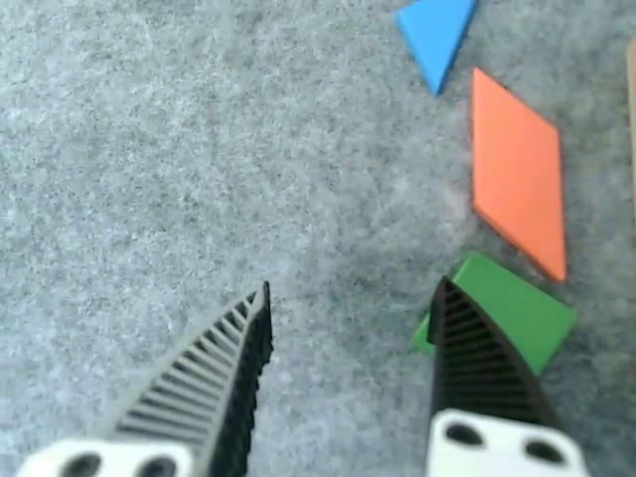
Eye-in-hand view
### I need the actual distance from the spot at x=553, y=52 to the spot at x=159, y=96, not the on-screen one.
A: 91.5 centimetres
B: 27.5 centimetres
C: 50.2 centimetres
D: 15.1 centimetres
D

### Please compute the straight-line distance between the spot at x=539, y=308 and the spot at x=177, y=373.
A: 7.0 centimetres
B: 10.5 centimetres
B

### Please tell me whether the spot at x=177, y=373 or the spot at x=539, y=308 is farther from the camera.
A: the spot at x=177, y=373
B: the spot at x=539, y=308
B

